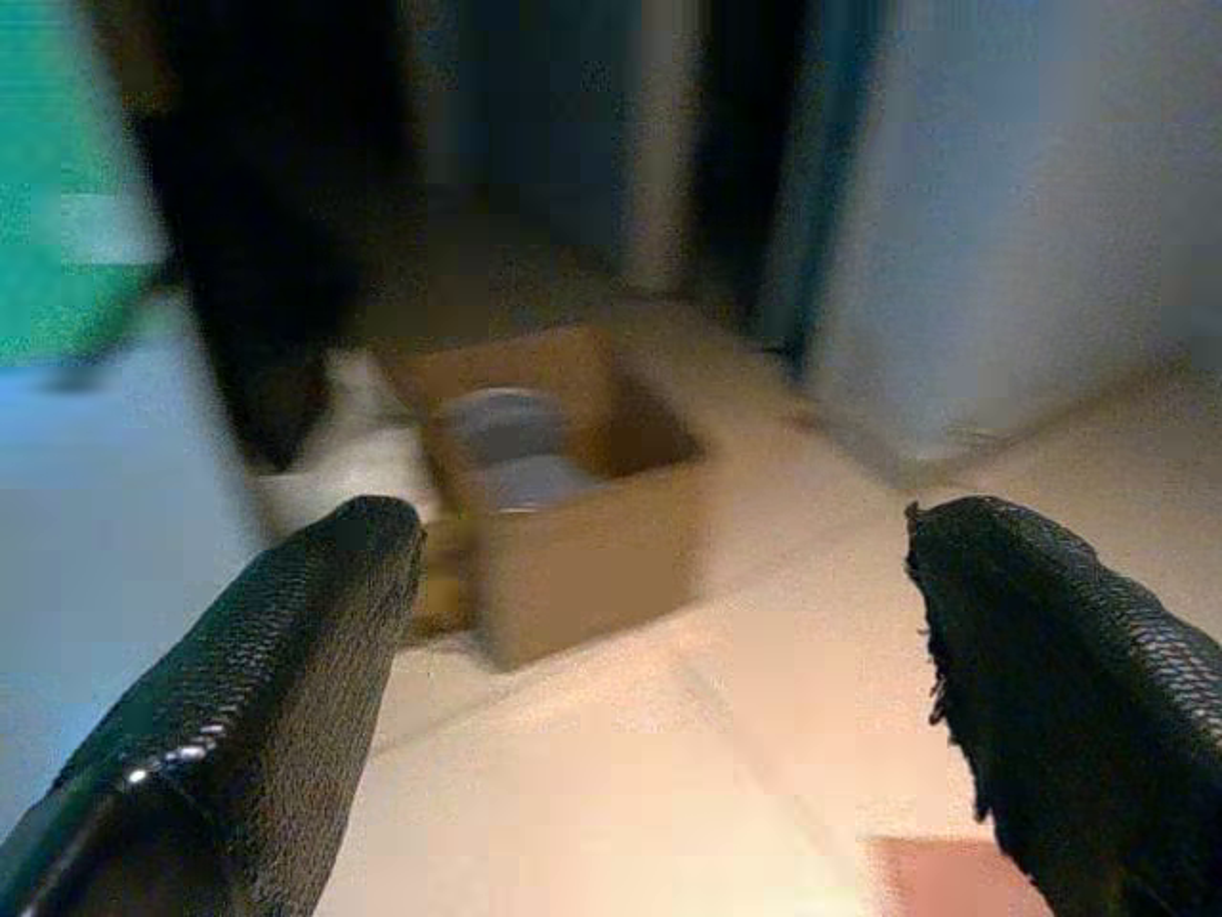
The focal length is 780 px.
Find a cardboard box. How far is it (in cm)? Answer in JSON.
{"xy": [583, 568], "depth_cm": 90.0}
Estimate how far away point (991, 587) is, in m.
0.08
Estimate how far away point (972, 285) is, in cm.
100.4
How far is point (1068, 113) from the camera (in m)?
0.90
